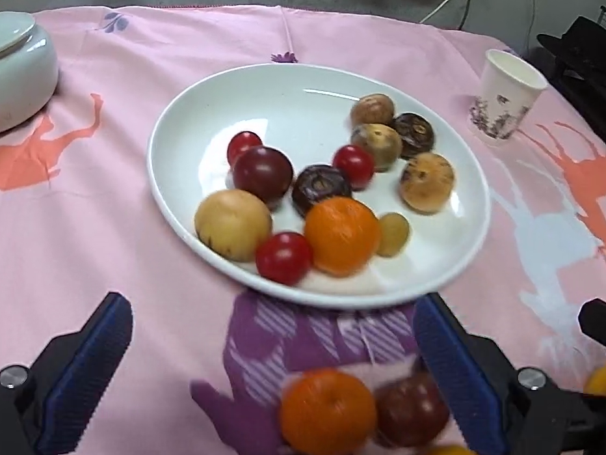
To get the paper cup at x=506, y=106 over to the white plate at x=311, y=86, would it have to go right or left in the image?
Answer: left
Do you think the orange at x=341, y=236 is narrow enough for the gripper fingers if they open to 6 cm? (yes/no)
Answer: Yes
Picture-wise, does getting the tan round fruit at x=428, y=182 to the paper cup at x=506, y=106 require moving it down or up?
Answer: up
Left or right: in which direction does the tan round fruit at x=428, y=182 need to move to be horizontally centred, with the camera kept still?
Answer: left
